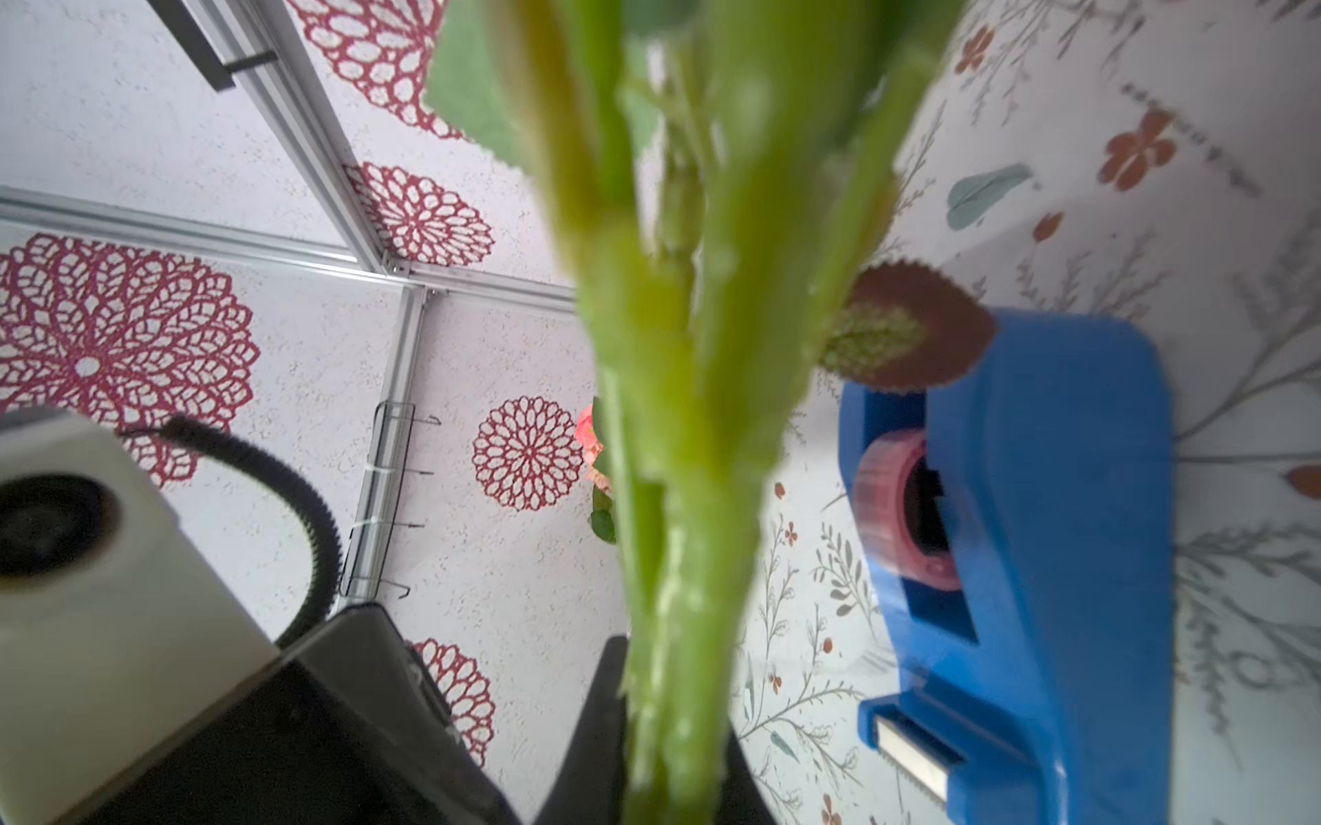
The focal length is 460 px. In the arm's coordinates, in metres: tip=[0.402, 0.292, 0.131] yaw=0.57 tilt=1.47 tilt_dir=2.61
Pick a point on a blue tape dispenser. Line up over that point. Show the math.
Blue tape dispenser: pixel (1006, 474)
Going straight down, the gripper lands at: (977, 682)
Error right in the picture ≈ 0.035 m
Error up in the picture ≈ 0.032 m
Picture right, in the arm's axes = (cos(yaw), sin(yaw)) = (cos(0.57), sin(0.57)) = (0.842, 0.540)
Picture up, in the arm's axes = (-sin(yaw), cos(yaw)) = (-0.540, 0.842)
Move = error right · picture right + error up · picture up = 0.035 · (0.842, 0.540) + 0.032 · (-0.540, 0.842) = (0.012, 0.046) m
Goal = tip + move = (0.402, 0.292) + (0.012, 0.046) = (0.414, 0.338) m
Length of the move = √(0.012² + 0.046²) = 0.048 m
Lined up to begin with (within 0.02 m)? 0.048 ≥ 0.02, so no
